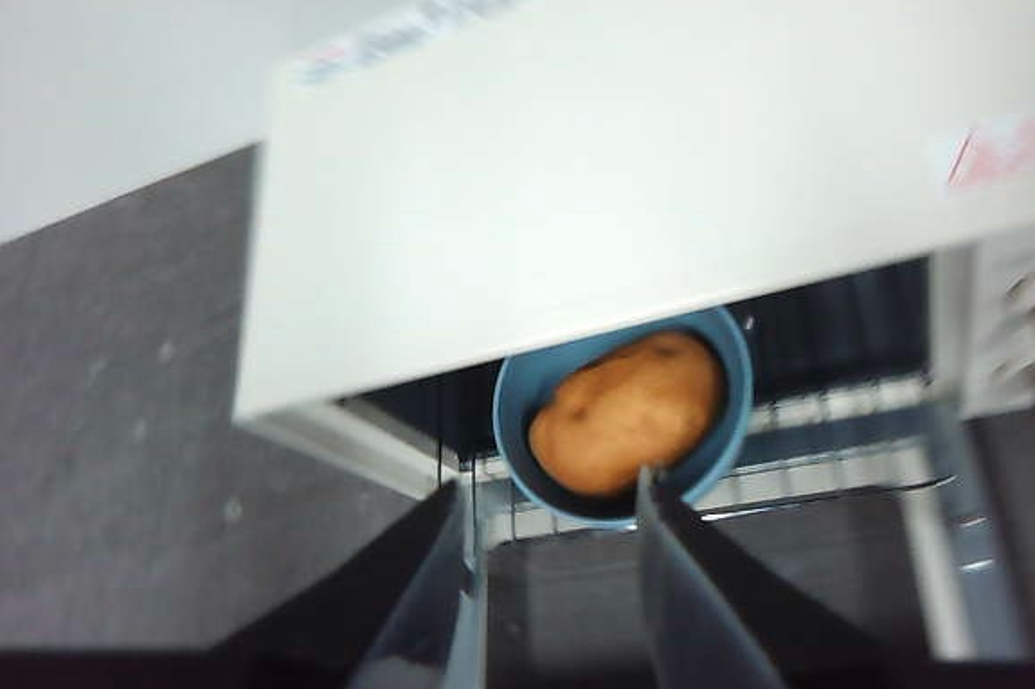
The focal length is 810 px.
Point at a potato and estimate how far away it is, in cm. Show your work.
Location: (630, 411)
Edge pixels: (543, 465), (717, 361)
Size in pixels = √((717 - 543)² + (465 - 361)²) = 203 px
Physical size ≈ 9.1 cm
Distance = focal length · physical size / size in pixels = 810 · 9.1 / 203 = 36.3 cm
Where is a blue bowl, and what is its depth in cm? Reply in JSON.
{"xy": [531, 375], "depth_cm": 37.9}
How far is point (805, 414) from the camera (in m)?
0.410
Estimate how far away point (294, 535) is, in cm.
55.0
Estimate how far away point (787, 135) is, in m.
0.293
